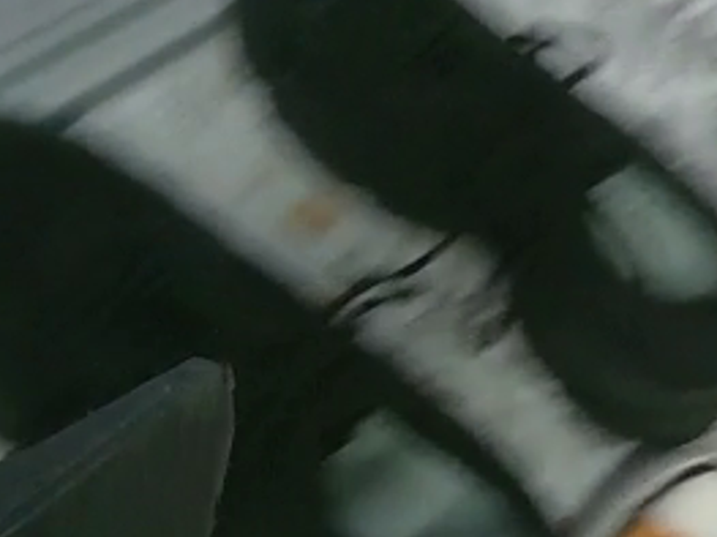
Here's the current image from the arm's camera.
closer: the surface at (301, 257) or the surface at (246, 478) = the surface at (246, 478)
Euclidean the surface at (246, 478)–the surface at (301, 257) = 13.5 centimetres
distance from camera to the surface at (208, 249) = 36.8 centimetres
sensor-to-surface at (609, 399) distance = 41.2 centimetres
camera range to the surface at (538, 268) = 40.3 centimetres
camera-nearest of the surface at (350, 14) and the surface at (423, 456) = the surface at (423, 456)
